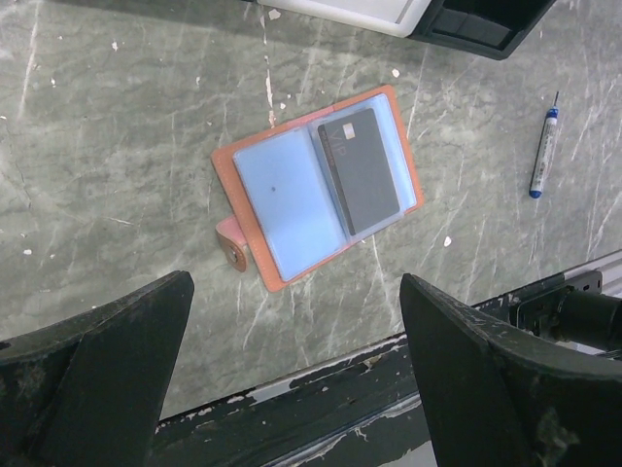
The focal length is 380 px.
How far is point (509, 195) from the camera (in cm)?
40.7
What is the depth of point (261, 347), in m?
0.27
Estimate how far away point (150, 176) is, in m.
0.23
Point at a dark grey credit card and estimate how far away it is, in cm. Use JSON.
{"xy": [351, 138], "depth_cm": 28.4}
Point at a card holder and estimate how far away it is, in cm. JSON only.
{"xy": [314, 184], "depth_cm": 27.1}
